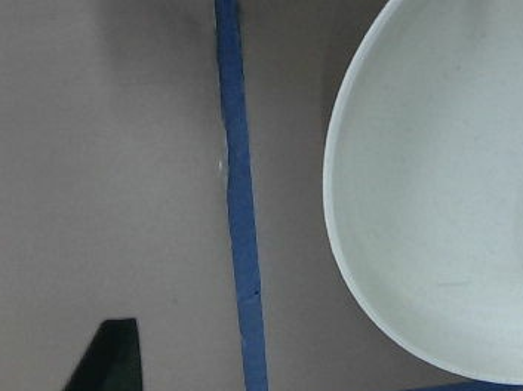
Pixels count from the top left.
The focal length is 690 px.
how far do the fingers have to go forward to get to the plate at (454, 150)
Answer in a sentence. Counting only the direction the gripper points, the plate at (454, 150) is ahead of the jaw tips by 113 mm.
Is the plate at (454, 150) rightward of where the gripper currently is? yes
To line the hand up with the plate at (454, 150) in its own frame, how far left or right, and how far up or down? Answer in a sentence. The alignment correction needed for the plate at (454, 150) in the gripper's frame is 46 mm to the right and 21 mm up.
